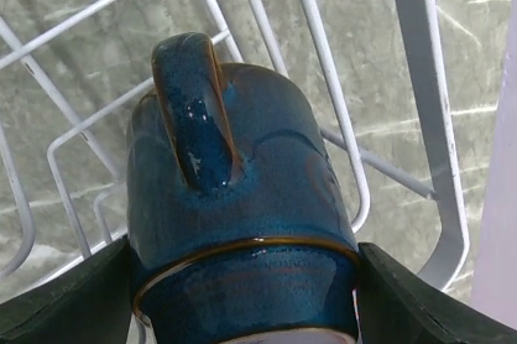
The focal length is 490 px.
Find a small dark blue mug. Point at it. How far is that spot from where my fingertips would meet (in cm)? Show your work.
Where the fingertips would meet: at (244, 251), depth ≈ 14.9 cm
Small dark blue mug: at (243, 241), depth ≈ 10.8 cm
Ahead = object depth − fingertip depth = 10.8 − 14.9 = -4.1 cm
Right of the fingertips ≈ 0.1 cm
Down from the fingertips ≈ -0.7 cm
Total distance = √(ahead² + right² + down²) = √((-4.1)² + 0.1² + (-0.7)²) = 4.2 cm
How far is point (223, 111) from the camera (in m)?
0.12
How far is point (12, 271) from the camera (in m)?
0.22
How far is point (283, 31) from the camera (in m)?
0.21
